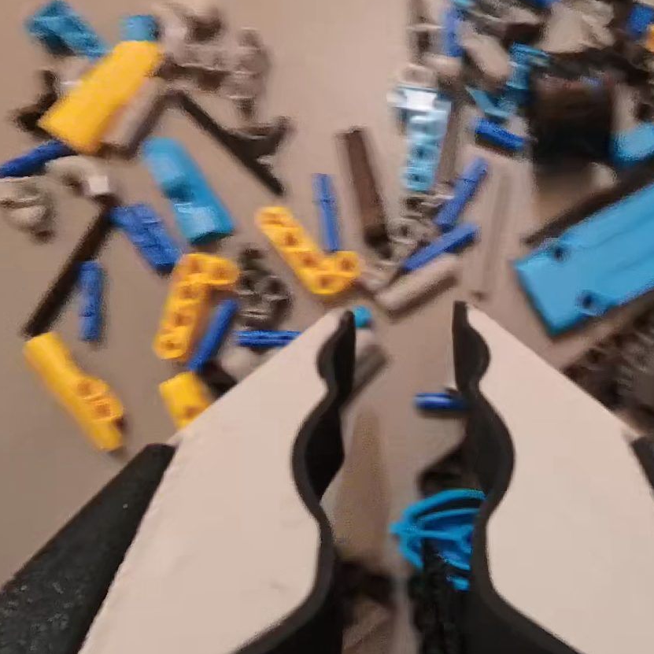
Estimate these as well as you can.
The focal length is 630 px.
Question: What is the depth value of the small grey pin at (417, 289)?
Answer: 17.9cm.

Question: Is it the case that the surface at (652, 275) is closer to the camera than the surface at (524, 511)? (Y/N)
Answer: N.

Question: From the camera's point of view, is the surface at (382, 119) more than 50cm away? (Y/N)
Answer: N.

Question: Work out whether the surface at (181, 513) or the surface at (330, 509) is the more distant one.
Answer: The surface at (330, 509).

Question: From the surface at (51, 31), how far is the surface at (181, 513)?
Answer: 18.8cm.

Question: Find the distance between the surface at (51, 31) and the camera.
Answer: 21.8cm.

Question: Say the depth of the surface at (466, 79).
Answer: 19.1cm.

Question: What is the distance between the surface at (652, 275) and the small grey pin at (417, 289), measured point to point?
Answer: 6.5cm.

